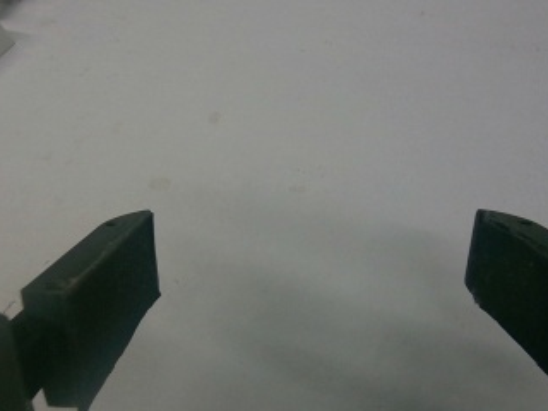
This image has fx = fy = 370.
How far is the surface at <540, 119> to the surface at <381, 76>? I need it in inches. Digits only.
2.9
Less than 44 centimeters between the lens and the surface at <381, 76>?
Yes
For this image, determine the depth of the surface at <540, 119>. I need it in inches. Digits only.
6.4
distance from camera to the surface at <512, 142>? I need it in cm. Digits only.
15.5
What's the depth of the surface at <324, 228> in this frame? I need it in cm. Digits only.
13.9
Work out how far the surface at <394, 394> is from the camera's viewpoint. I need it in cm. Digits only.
10.6
